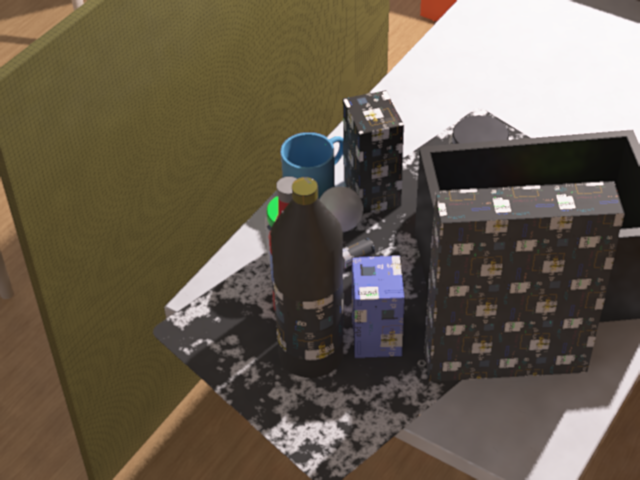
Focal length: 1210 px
### Quick one: depth of the mug seen at 312,156? Roughly is fine. Reply in plain English.
The camera sees the mug seen at 312,156 at a depth of 1.9 meters.

### I'm trying to tell which is farther from the camera, the spot at pixel 49,23 or the box seen at 377,306. Reply in plain English.
Of the pair the spot at pixel 49,23 and the box seen at 377,306, the one farther out is the spot at pixel 49,23.

### What's the as-the-crow-flies distance from the bottle seen at 308,284 to the mug seen at 312,156? Roughly is fine. Reply in plain English.
Going straight from the bottle seen at 308,284 to the mug seen at 312,156 covers 0.4 meters.

### I want to know how far the spot at pixel 549,152 is from the camera. Roughly is fine. Reply in plain English.
The spot at pixel 549,152 has a depth from the camera of 1.7 meters.

